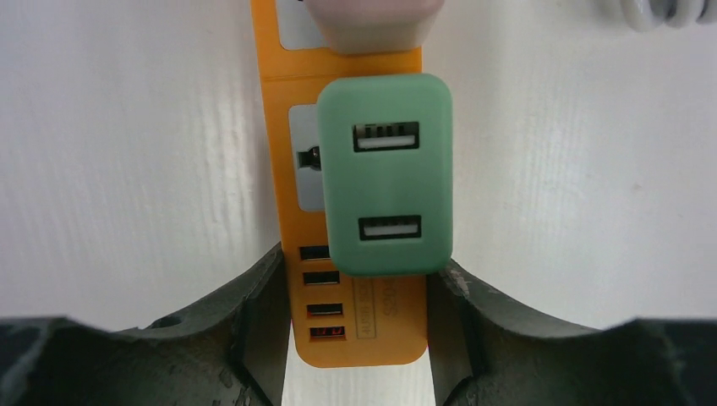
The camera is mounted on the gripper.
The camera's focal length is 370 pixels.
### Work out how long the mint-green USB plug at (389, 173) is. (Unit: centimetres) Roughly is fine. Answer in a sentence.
A ruler laid along the mint-green USB plug at (389, 173) would read about 5 centimeters.

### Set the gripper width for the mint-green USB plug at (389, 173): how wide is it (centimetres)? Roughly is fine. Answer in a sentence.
Measured across, the mint-green USB plug at (389, 173) comes to 3 centimeters.

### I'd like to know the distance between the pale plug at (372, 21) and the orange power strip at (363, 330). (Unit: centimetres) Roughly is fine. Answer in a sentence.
Measured point to point, the pale plug at (372, 21) and the orange power strip at (363, 330) are 9 centimeters apart.

